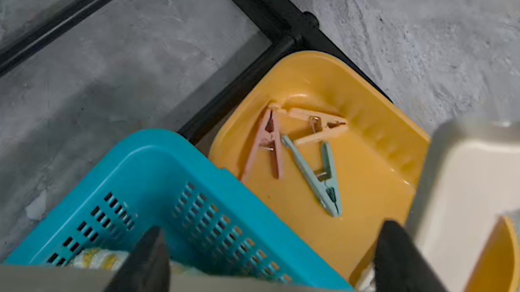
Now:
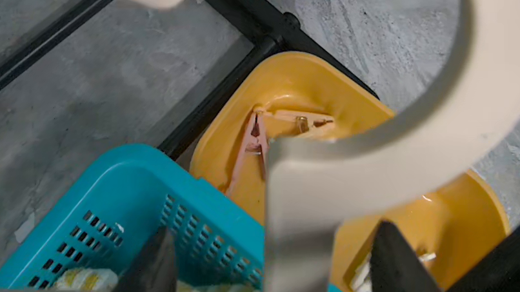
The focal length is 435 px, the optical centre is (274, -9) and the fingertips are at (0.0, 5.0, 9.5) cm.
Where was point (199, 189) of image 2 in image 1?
[221, 179]
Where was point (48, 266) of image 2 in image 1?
[67, 244]
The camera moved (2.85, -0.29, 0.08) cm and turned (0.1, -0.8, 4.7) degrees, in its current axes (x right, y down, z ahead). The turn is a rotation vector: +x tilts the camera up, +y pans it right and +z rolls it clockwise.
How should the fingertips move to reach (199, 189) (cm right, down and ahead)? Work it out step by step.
Same point in image 1: (221, 179)
Lens distortion: small
With the camera's turn undone = (221, 179) rotated by (-0.1, 0.8, -4.7) degrees = (243, 183)
Disparity in x = 243 − 199 = 44 px
Pixels from centre = 243 − 274 = -31 px
Depth = (focal length × move right − pixels from centre × move ahead) ÷ disparity = (435 × 2.85 − (-31) × 0.08) ÷ 44 = (1239.75 − (-2.48)) ÷ 44 = 1242.23 ÷ 44 = 28.2 cm
Right of the camera ≈ -4.8 cm
Down from the camera ≈ 12.1 cm
From the fingertips = (right, down, depth) − fingertips = (-4.8, 12.1, 28.2) − (0.0, 5.0, 9.5) = (-4.8, 7.1, 18.7) cm
Would the fingertips close on that exact spot? no
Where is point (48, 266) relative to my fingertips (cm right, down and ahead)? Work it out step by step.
Same point in image 1: (67, 244)
Lens distortion: small
With the camera's turn undone = (67, 244) rotated by (-0.1, 0.8, -4.7) degrees = (95, 259)
Disparity in x = 95 − 48 = 47 px
Pixels from centre = 95 − 274 = -179 px
Depth = (focal length × move right − pixels from centre × move ahead) ÷ disparity = (435 × 2.85 − (-179) × 0.08) ÷ 47 = (1239.75 − (-14.32)) ÷ 47 = 1254.07 ÷ 47 = 26.7 cm
Right of the camera ≈ -14.0 cm
Down from the camera ≈ 15.9 cm
From the fingertips = (right, down, depth) − fingertips = (-14.0, 15.9, 26.7) − (0.0, 5.0, 9.5) = (-14.0, 10.9, 17.2) cm
Would the fingertips close on that exact spot? no
